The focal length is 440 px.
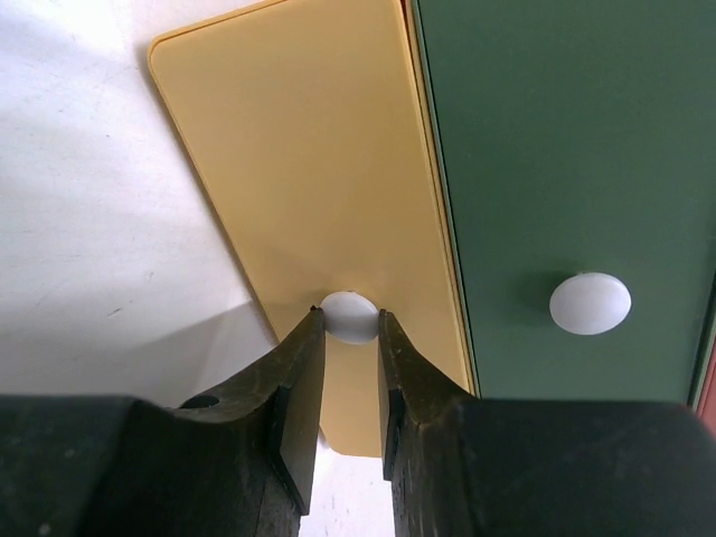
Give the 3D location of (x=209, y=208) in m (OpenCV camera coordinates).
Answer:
(-0.052, -0.019, 0.144)

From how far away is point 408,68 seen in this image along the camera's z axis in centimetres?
10.1

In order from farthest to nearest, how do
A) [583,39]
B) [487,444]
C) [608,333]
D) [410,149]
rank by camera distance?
1. [608,333]
2. [410,149]
3. [583,39]
4. [487,444]

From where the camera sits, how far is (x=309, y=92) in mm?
109

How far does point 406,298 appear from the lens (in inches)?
5.49

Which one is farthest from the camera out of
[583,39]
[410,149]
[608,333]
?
[608,333]

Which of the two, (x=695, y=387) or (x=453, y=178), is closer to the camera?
(x=453, y=178)

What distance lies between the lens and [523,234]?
0.118 metres

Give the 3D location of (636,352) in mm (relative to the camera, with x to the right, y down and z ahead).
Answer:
(82, 27, 134)

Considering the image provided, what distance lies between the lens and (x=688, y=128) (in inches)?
3.76

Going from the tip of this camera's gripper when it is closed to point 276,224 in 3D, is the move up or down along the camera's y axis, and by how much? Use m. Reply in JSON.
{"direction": "up", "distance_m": 0.032}

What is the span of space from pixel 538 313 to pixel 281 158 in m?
0.088

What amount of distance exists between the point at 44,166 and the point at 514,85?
0.104 m

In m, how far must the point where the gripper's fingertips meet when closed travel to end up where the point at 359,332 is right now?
0.030

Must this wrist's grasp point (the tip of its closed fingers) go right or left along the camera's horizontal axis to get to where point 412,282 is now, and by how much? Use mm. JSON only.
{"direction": "right", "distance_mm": 19}

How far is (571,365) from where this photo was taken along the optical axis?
0.142 meters

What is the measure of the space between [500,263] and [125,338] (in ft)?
0.333

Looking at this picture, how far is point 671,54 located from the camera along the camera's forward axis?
0.089 m

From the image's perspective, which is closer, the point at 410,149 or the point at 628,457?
the point at 628,457

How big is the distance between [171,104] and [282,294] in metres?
0.067

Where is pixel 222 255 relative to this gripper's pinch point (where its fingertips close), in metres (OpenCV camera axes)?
(-0.044, -0.022, 0.000)

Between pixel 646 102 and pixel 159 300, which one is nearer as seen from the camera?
pixel 646 102

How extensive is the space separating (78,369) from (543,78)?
12.1 cm

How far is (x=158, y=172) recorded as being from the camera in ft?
0.407

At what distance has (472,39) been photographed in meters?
0.094

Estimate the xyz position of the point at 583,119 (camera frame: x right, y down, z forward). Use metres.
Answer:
(0.049, -0.033, 0.099)

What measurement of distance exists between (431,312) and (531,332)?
0.105ft
